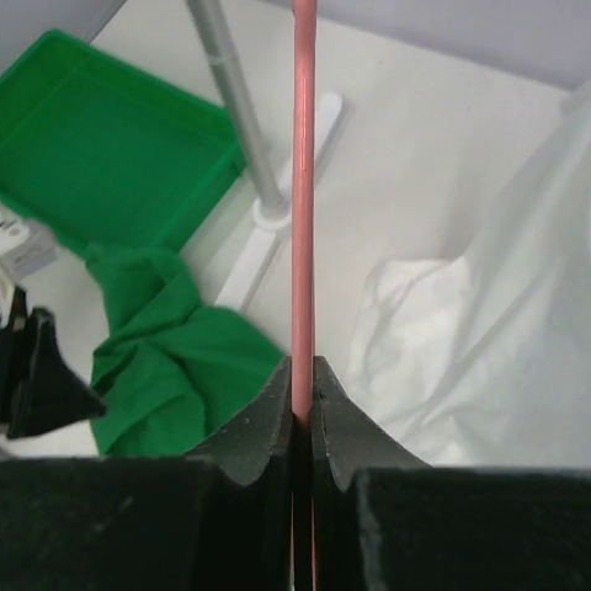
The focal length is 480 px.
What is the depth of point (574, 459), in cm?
29.2
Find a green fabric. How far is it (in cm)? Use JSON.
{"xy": [181, 363], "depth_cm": 50.3}
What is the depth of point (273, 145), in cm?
63.3
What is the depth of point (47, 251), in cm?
35.0
